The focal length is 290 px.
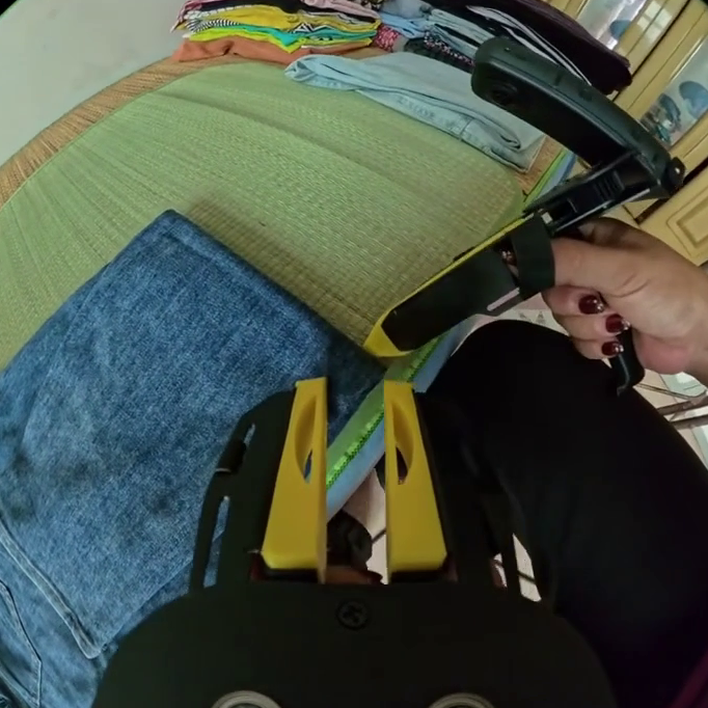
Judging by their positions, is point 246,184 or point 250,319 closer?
point 250,319

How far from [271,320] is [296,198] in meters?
0.30

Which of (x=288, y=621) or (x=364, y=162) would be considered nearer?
(x=288, y=621)

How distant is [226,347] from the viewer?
0.34 meters

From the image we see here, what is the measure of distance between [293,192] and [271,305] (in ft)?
0.99

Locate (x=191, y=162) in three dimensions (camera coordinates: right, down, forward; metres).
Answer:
(-0.358, -0.442, 0.530)

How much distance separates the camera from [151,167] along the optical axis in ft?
1.70

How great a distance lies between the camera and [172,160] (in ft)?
1.74

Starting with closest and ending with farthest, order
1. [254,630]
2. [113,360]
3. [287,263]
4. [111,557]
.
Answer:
[254,630], [111,557], [113,360], [287,263]

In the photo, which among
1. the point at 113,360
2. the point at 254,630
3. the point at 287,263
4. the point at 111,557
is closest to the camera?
the point at 254,630

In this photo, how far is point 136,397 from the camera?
0.31m

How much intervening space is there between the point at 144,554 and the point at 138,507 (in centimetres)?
5.6

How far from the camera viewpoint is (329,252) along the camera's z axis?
1.541 feet

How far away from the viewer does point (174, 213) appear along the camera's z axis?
1.348 feet

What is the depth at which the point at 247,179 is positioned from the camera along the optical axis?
0.52 metres

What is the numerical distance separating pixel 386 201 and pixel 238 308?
367 mm

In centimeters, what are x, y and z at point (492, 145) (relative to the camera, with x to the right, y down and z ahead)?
(36.7, -57.6, 64.1)

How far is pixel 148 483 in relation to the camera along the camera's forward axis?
0.881 feet

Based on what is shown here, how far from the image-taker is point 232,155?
54.7cm

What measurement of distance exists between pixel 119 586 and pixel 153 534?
0.304ft

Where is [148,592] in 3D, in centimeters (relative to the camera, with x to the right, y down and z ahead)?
(-23.6, 25.7, 20.7)

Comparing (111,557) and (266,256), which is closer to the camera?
(111,557)

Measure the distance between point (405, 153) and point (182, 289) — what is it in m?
0.59
